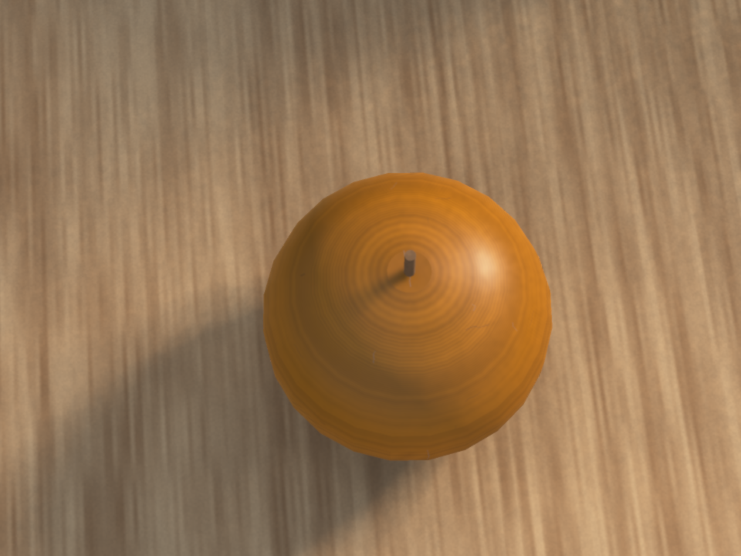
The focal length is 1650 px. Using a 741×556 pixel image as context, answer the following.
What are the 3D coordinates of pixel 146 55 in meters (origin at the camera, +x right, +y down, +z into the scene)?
(-0.062, -0.061, 0.455)

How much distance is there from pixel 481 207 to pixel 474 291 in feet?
0.080

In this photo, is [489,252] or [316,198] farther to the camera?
[316,198]

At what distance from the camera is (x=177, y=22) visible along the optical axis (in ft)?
1.505

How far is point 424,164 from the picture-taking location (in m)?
0.444

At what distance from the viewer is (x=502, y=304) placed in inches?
14.53

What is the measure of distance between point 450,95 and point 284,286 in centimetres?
9.9

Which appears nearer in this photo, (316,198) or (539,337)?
(539,337)

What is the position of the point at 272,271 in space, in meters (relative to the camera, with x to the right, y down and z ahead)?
(-0.023, -0.002, 0.391)

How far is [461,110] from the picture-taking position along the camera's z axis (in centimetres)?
44.9

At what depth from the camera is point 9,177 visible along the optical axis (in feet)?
1.453

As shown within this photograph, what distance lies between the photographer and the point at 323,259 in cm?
37.2

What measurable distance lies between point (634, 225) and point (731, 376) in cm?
4.8

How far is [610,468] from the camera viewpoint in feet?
1.363

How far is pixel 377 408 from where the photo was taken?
36.9 cm

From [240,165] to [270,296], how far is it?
7.0 cm

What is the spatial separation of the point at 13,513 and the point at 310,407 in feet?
0.285

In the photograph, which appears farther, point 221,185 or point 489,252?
point 221,185

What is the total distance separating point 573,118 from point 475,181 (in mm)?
33

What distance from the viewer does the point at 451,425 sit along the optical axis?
0.373 metres

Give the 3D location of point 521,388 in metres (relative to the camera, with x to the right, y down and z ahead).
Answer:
(0.035, 0.026, 0.380)
